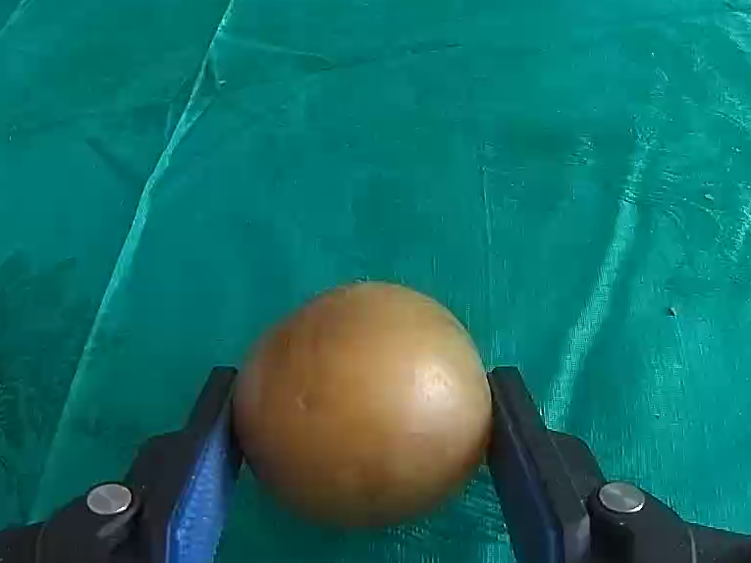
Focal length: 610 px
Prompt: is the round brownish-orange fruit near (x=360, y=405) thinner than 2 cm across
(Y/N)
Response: N

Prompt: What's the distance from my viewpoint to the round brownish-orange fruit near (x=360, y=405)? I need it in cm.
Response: 9.0 cm

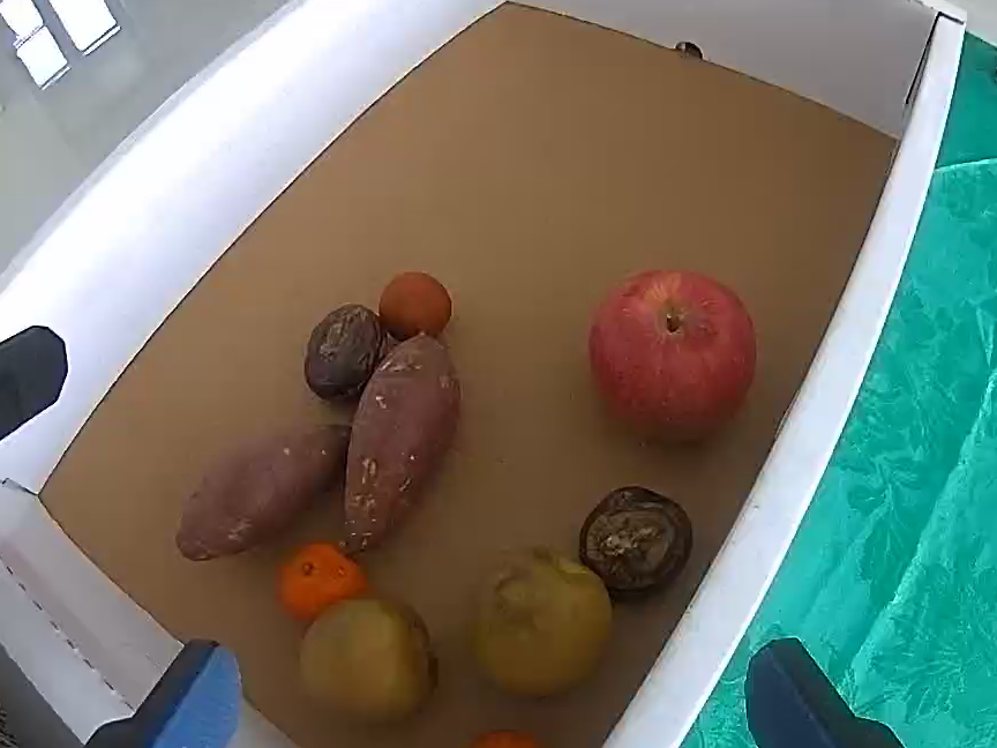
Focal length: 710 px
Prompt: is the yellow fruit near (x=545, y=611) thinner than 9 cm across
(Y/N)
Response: Y

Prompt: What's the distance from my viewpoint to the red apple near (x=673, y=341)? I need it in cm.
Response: 25.0 cm

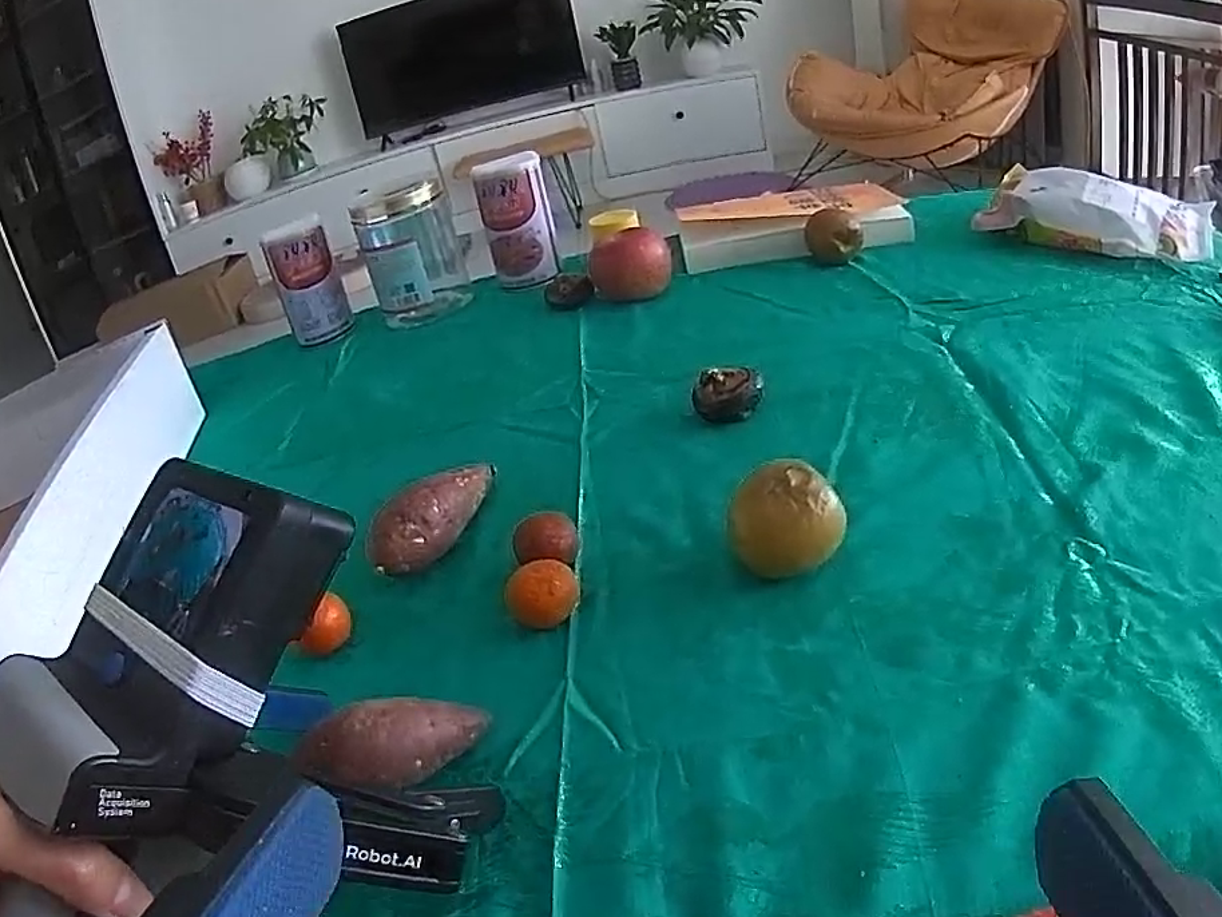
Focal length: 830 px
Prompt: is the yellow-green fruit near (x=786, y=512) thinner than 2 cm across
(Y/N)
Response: N

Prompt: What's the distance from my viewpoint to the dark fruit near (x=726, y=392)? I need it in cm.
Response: 46.7 cm

